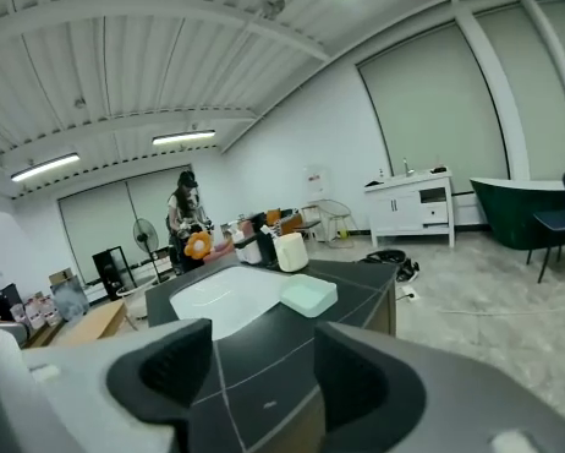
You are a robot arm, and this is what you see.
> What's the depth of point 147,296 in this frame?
0.59 metres
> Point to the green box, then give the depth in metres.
307,295, 0.33 metres
